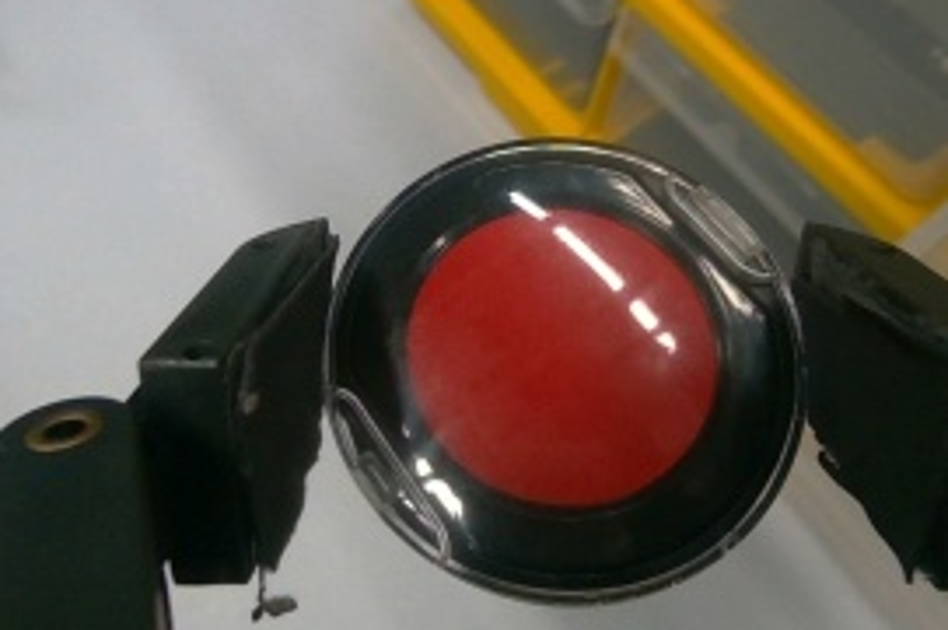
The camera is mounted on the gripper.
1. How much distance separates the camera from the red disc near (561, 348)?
~8.2 cm.
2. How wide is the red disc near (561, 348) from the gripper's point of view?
~3.3 cm.
